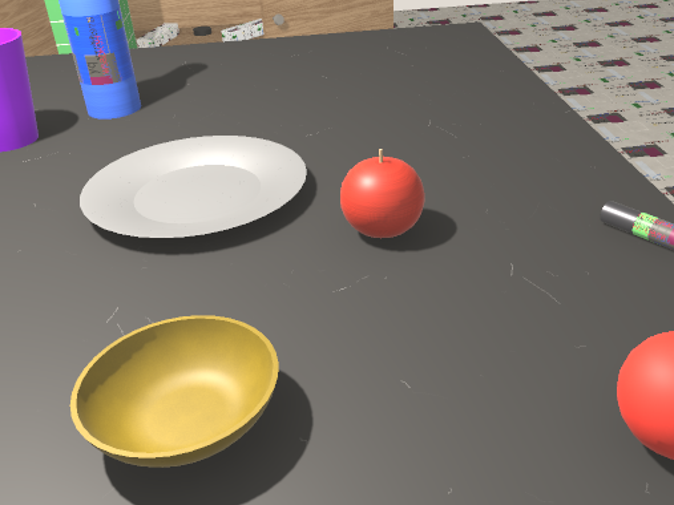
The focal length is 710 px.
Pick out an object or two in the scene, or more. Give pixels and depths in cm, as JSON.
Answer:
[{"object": "battery", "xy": [645, 226], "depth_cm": 52.2}, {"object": "bowl", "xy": [174, 391], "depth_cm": 42.2}, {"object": "plate", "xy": [193, 186], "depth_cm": 64.6}]

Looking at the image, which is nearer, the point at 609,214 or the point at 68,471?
the point at 68,471

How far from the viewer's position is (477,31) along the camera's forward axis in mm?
1033

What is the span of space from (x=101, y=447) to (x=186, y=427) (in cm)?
5.5

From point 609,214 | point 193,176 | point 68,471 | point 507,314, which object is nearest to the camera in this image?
point 68,471

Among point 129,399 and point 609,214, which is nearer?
point 129,399

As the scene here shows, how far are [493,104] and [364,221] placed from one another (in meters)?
0.33

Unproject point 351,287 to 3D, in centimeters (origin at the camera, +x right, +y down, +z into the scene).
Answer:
(1.1, 2.5, 50.5)

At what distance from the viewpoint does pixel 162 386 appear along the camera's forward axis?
42.6cm

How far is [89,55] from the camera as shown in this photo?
0.77m

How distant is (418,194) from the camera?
53.2cm

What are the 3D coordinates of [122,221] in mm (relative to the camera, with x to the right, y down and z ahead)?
(-174, -26, 583)

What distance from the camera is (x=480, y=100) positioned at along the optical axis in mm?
797

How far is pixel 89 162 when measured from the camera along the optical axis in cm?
71.4

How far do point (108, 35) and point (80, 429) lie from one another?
0.53 meters

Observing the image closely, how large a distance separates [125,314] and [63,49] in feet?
4.34

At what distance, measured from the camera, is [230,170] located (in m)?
0.67

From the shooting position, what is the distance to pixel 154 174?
0.67m
